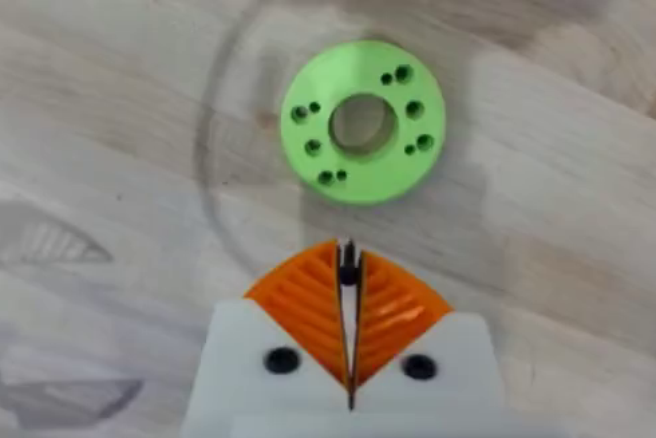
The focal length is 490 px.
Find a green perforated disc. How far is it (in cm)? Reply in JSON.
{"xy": [366, 67], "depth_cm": 25.2}
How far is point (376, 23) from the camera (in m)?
0.263
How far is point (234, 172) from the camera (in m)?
0.295
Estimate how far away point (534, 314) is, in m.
0.333
